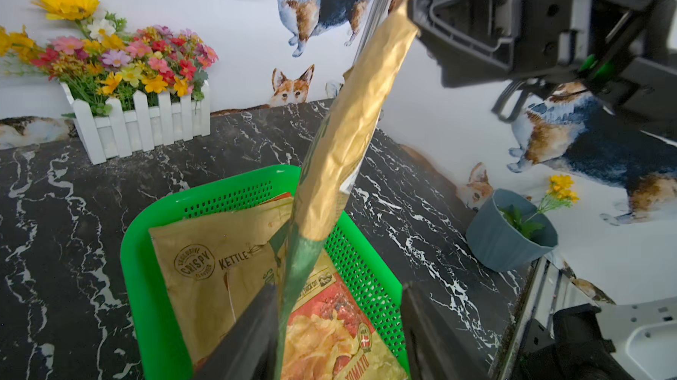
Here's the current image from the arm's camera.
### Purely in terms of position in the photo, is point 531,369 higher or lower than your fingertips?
lower

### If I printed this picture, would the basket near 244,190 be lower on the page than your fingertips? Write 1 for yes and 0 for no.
0

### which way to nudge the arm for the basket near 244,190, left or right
left

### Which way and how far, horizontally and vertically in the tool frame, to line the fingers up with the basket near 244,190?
left 15.4 cm, down 13.9 cm

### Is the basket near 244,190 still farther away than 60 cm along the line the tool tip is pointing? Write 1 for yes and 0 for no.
0

